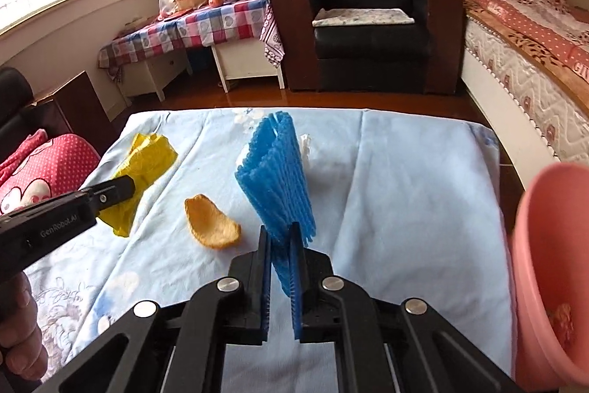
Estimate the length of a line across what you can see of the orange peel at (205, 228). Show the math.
Physical size: about 3.6 cm
Opposite edges: (196, 240), (221, 210)
Size in the image = sqrt((221 - 196)^2 + (240 - 210)^2) = 39 px
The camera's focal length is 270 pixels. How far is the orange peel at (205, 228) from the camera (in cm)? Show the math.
Distance = focal length * physical size / size in the image = 270 * 3.6 / 39 = 24.9 cm
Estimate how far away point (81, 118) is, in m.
0.83
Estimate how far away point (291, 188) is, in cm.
12.1
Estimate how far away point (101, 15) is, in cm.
143.7
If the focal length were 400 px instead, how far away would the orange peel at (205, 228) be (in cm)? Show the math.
Distance = focal length * physical size / size in the image = 400 * 3.6 / 39 = 36.9 cm
